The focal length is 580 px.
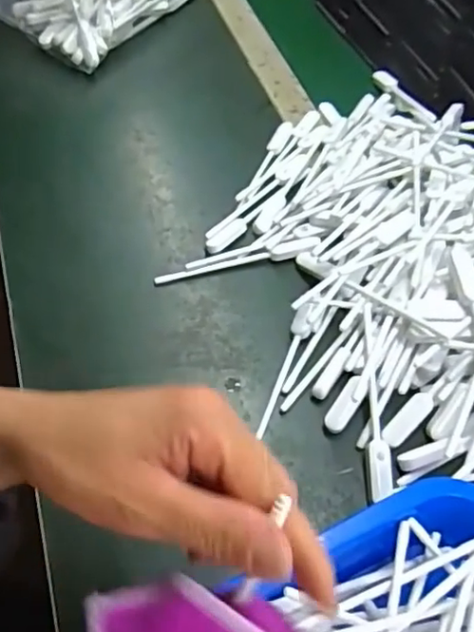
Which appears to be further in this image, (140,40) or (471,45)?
(140,40)

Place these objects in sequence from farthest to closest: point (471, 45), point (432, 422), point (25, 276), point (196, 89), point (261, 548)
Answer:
point (196, 89) → point (471, 45) → point (25, 276) → point (432, 422) → point (261, 548)

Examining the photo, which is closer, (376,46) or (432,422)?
(432,422)

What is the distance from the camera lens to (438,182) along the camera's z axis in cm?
52.0

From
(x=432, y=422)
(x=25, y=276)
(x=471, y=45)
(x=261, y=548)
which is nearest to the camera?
(x=261, y=548)

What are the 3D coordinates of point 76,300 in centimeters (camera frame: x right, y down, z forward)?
(-13.4, -1.3, 47.5)

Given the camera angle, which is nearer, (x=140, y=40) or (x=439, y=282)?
(x=439, y=282)

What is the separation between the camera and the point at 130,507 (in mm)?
211

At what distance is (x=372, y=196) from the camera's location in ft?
1.738

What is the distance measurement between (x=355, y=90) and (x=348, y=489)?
1.511 feet

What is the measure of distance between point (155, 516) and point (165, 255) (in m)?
0.320

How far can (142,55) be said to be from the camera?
0.662m

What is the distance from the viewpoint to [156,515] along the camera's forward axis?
0.209 meters

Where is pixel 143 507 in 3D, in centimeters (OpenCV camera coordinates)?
(-3.4, 7.0, 21.0)

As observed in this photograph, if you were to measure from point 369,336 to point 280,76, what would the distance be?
334 mm

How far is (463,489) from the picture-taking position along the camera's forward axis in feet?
1.189

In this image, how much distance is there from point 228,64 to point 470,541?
20.93 inches

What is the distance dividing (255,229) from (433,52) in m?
0.259

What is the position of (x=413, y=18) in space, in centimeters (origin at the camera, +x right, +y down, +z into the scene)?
(17.0, -29.0, 60.2)

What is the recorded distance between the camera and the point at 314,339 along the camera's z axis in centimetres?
45.9

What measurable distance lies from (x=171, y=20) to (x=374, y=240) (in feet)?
1.343

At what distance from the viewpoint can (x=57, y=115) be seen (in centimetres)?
59.4

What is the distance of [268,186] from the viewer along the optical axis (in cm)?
54.3
